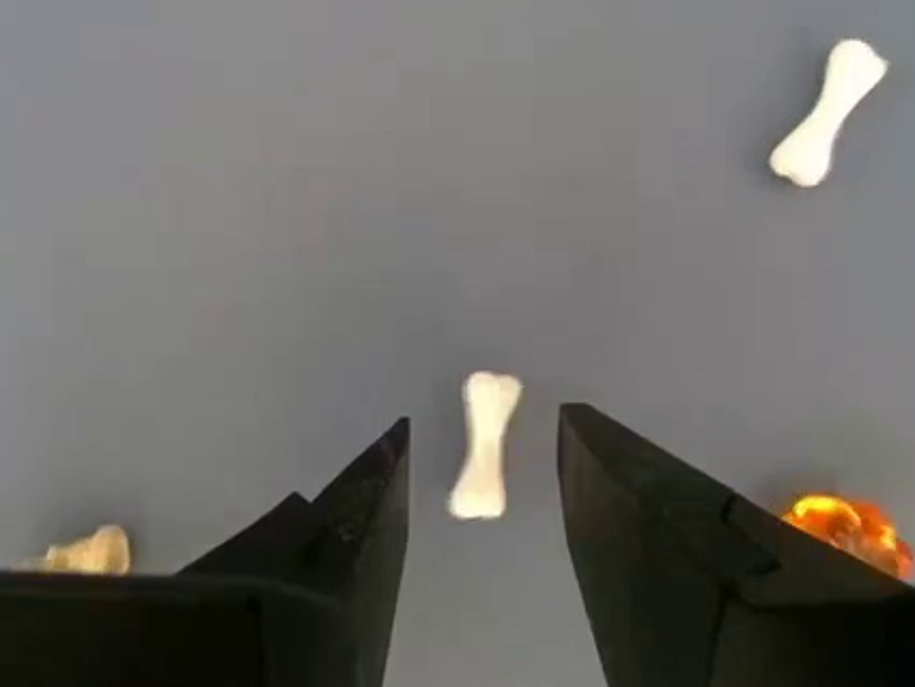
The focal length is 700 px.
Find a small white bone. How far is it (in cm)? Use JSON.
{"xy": [799, 160], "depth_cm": 11.6}
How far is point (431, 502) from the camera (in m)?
0.120
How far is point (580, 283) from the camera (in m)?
0.119
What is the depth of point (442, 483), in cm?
12.0
